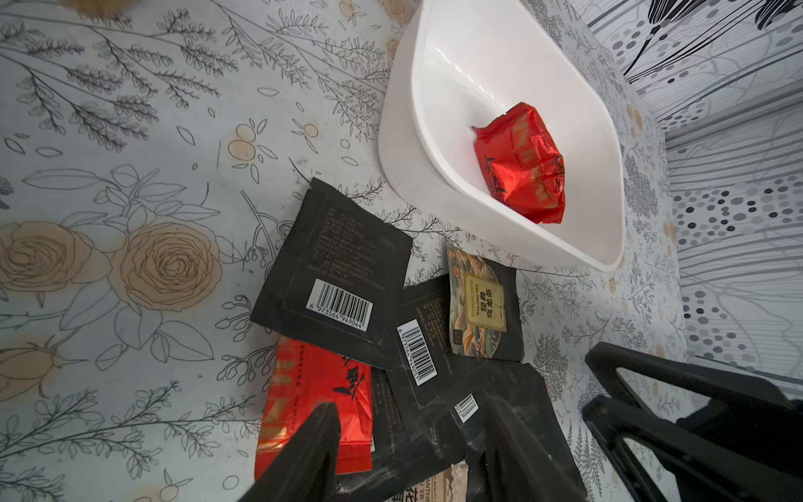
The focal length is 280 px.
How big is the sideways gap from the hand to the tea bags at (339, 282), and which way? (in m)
left: 0.037 m
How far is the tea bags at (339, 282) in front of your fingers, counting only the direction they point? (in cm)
~7.2 cm
